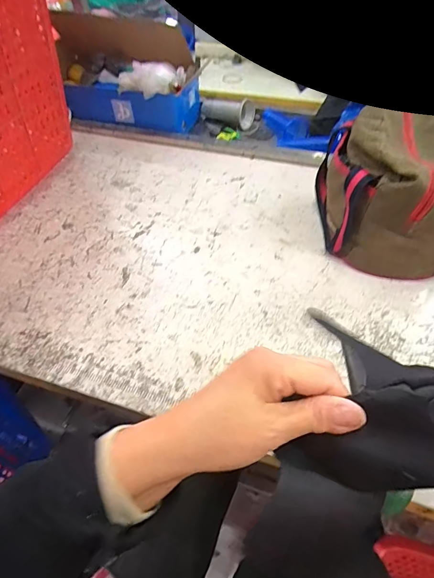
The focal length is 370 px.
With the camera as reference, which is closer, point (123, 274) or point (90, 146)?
point (123, 274)

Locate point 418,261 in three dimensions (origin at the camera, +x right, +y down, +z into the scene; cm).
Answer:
(27.5, -3.7, 50.5)

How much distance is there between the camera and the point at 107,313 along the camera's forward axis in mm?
519

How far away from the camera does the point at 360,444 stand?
22.9 centimetres

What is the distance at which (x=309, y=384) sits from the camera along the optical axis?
235mm

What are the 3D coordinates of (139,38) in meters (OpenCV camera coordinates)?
(-0.158, -0.512, 0.758)

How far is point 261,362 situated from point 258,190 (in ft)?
1.64

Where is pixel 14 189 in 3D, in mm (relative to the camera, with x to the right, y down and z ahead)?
(-369, -180, 673)

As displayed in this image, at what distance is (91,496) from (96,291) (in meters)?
0.36

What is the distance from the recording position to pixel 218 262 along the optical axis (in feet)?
1.87

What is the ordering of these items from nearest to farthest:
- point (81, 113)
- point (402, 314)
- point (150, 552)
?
point (150, 552)
point (402, 314)
point (81, 113)

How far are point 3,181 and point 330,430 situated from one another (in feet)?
2.17

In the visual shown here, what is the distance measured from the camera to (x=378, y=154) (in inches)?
18.27

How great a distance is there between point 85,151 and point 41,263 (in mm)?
323

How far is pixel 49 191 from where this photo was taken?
706 millimetres

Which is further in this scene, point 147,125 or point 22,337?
point 147,125

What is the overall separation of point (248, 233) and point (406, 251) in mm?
235

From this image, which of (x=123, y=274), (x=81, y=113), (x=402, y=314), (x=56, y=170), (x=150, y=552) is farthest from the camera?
(x=81, y=113)

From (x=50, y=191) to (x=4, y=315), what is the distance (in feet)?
0.94

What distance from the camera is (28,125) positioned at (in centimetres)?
63.4

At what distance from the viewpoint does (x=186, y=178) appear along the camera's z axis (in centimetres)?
71.2

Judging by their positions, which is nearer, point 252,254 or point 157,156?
point 252,254

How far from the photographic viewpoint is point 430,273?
526mm
